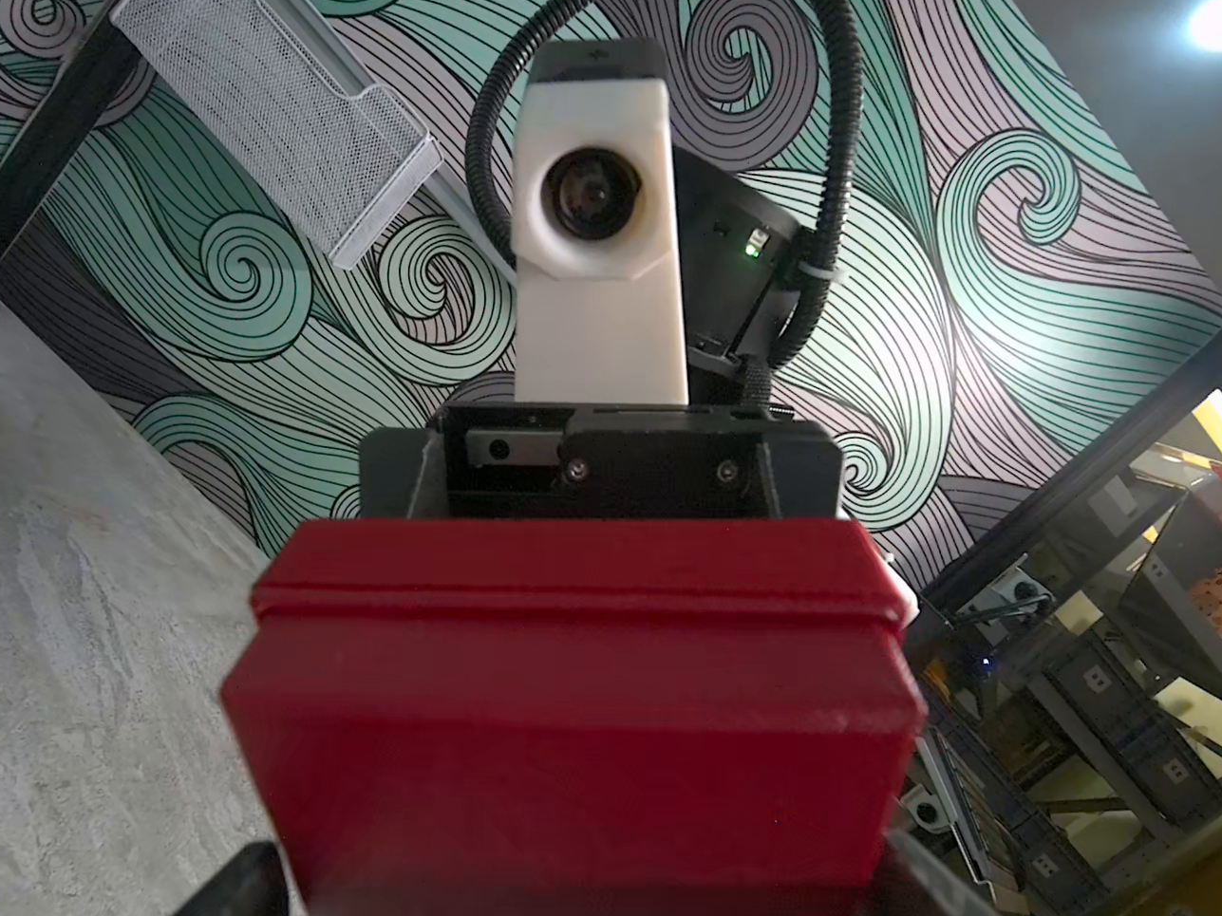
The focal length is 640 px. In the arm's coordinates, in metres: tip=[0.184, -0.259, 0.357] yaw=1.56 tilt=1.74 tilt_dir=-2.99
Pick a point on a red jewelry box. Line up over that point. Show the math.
Red jewelry box: at (570, 754)
Going straight down, the gripper lands at: (573, 857)
Offset right in the image ~ -0.015 m
Offset up in the image ~ -0.008 m (measured in the arm's xy plane; from this camera angle, the point appears above the landing spot)
Image right, in the arm's axes = (cos(yaw), sin(yaw)) = (cos(1.56), sin(1.56)) = (0.011, 1.000)
Image up, in the arm's axes = (-sin(yaw), cos(yaw)) = (-1.000, 0.011)
Move = offset right * image right + offset up * image up = -0.015 * (0.011, 1.000) + (-0.008) * (-1.000, 0.011) = (0.008, -0.015) m
Goal = tip + move = (0.184, -0.259) + (0.008, -0.015) = (0.192, -0.274) m
Length of the move = sqrt(0.008**2 + (-0.015)**2) = 0.017 m
Lined up already (within 0.02 m)? 0.017 < 0.02, so yes
